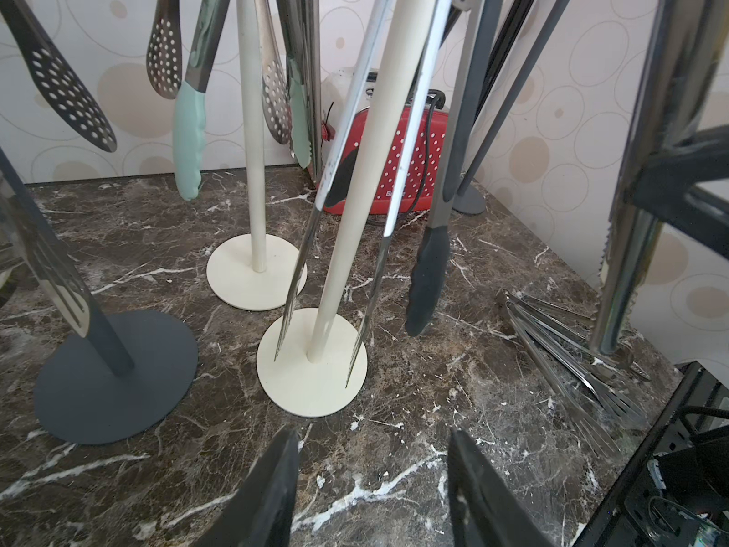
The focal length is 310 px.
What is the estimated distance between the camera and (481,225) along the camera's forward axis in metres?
0.693

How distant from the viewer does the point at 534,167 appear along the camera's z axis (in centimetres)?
76.5

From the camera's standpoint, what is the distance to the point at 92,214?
0.451m

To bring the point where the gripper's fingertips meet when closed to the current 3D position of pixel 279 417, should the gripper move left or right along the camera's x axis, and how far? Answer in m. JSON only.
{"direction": "left", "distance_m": 0.097}

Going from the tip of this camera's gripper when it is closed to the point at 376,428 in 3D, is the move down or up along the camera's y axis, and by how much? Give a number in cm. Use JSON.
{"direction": "down", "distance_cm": 12.1}

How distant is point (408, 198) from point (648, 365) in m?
0.529

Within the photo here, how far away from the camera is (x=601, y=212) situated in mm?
668

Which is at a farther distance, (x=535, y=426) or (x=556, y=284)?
(x=556, y=284)

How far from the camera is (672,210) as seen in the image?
0.106 meters

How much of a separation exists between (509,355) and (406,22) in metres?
0.458

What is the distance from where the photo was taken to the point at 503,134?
813 millimetres

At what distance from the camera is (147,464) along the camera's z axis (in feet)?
0.957

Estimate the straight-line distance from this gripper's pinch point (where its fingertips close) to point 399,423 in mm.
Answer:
304

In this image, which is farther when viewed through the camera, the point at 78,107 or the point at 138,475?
the point at 138,475

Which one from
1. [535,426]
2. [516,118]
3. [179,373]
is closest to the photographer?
[179,373]

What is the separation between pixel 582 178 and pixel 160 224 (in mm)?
845

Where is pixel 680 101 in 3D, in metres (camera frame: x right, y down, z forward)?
(0.103, -0.052, 0.096)

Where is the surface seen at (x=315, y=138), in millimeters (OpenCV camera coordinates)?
(-50, -131, 319)

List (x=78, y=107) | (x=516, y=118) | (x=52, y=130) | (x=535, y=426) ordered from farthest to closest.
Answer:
(x=516, y=118), (x=52, y=130), (x=535, y=426), (x=78, y=107)

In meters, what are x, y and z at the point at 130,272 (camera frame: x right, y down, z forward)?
(-0.307, -0.001, 0.410)

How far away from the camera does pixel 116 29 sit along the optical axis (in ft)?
1.380

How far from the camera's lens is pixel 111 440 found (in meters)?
0.293

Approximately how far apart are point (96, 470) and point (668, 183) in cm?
43.6

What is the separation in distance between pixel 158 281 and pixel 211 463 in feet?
0.764

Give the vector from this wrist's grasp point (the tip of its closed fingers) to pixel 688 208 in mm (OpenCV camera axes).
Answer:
(111, -71, 8)

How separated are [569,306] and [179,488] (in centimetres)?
66.4

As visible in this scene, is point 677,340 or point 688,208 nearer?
point 688,208
